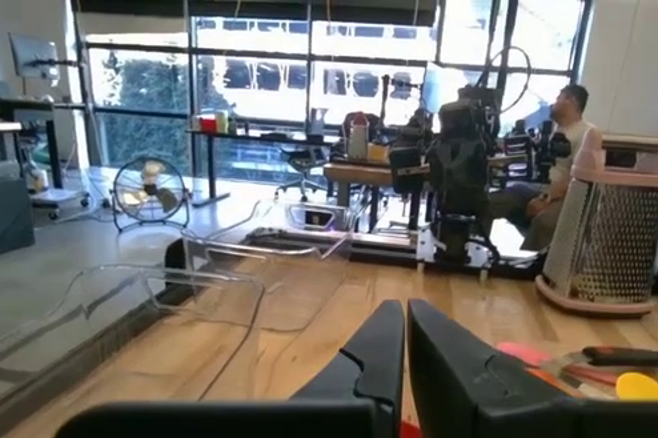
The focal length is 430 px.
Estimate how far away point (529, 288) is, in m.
0.715
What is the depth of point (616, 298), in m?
0.625
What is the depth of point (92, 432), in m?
0.035
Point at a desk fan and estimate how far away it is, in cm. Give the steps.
Pixel: (148, 187)
Opposite edges: (114, 196), (185, 188)
Apparent size = sqrt((185 - 114)^2 + (196 - 188)^2) = 71 px
Real size: about 65.5 cm
Distance from the camera = focal length * real size / apparent size = 430 * 65.5 / 71 = 396.7 cm
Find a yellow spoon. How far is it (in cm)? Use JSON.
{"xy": [637, 386], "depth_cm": 39.7}
